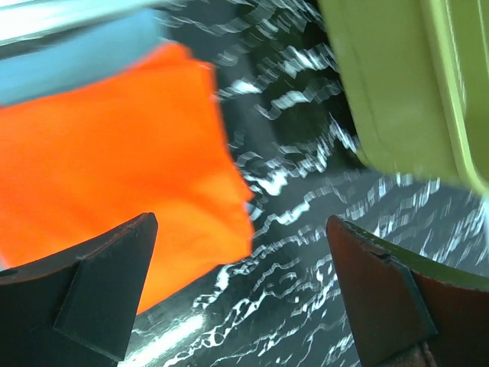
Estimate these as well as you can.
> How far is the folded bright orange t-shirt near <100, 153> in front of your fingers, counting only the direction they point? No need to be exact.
10 centimeters
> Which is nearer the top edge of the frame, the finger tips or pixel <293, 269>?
the finger tips
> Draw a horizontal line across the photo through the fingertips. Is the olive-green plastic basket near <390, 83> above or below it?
above
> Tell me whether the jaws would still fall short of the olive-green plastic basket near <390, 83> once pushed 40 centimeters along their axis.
no
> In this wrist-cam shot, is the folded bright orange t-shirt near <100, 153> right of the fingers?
no
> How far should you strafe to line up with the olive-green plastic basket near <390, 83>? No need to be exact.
right: 16 centimeters
